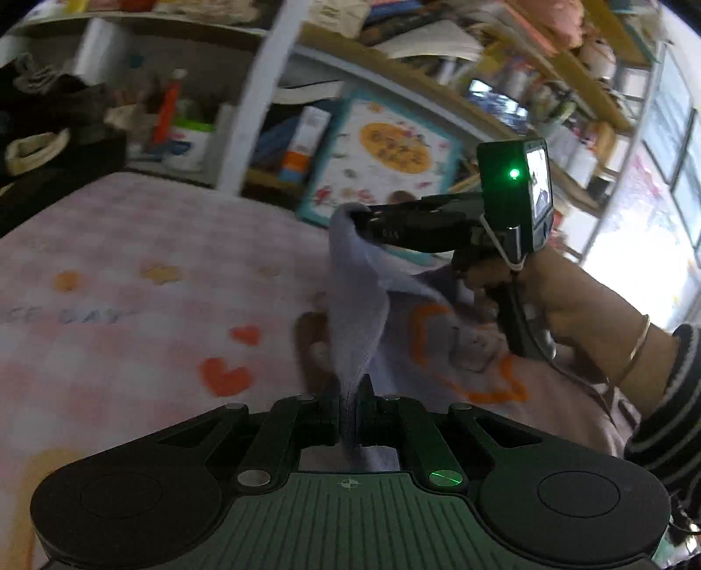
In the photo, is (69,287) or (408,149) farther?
(408,149)

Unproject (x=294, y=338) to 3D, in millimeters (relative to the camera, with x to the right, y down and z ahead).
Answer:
(-45, 28, 255)

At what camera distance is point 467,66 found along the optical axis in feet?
1.767

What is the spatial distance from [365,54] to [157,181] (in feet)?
1.362

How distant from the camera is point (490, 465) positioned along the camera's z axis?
0.203 ft

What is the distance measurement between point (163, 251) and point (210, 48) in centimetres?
65.9

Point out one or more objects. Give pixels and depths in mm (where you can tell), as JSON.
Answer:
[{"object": "pink checked mat", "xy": [132, 333], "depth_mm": 183}, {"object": "white-framed bookshelf", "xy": [259, 101], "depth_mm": 443}, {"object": "dark bag", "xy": [48, 145]}, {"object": "lavender garment", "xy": [359, 316]}]

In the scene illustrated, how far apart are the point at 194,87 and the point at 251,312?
0.640m

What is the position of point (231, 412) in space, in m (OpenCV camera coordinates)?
(-0.034, 0.031, 0.086)

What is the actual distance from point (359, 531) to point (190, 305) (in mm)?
230

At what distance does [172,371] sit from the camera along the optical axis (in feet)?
0.577

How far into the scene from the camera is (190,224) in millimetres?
355

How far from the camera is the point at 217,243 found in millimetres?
342

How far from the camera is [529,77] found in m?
0.559

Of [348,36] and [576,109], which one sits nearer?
[348,36]

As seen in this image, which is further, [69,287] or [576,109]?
[576,109]

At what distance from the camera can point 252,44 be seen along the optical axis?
19.53 inches

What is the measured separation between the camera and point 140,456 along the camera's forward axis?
0.191 ft
